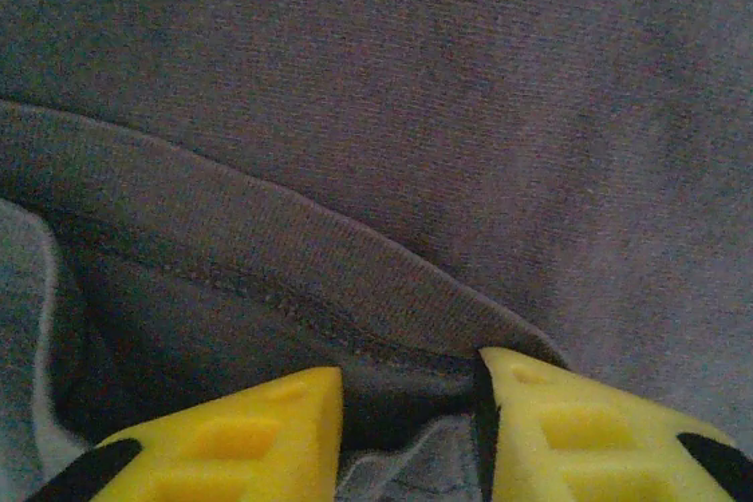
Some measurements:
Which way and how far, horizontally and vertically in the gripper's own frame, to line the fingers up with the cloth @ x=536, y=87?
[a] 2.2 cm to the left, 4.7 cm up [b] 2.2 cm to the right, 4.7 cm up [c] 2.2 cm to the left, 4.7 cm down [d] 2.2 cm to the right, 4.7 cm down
b
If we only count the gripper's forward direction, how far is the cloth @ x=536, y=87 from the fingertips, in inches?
0.8 in
